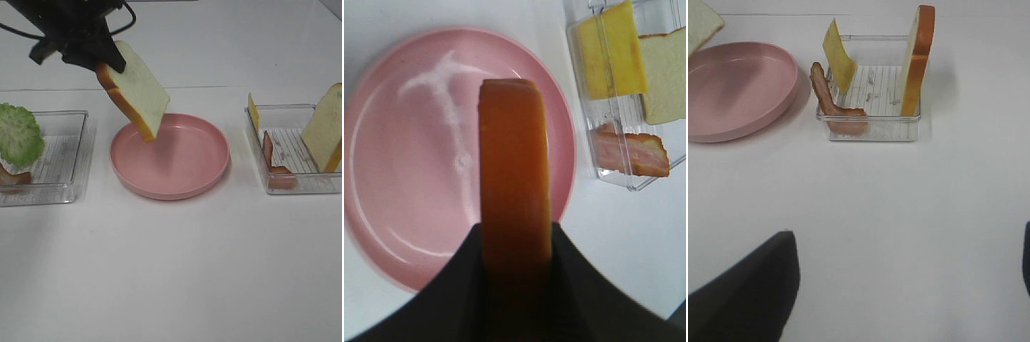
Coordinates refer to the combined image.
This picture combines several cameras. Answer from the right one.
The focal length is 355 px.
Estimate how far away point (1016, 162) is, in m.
0.451
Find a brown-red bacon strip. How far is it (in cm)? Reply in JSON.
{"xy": [830, 103], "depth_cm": 46.1}
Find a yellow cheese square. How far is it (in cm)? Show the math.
Location: (840, 60)
Opposite edges: (829, 25), (850, 84)
Span in the image = √((850 - 829)² + (84 - 25)²) = 63 px
Actual span ≈ 9.2 cm
Distance from the camera = focal length · actual span / span in the image = 355 · 9.2 / 63 = 51.8 cm
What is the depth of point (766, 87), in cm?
54.5
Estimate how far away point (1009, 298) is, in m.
0.342
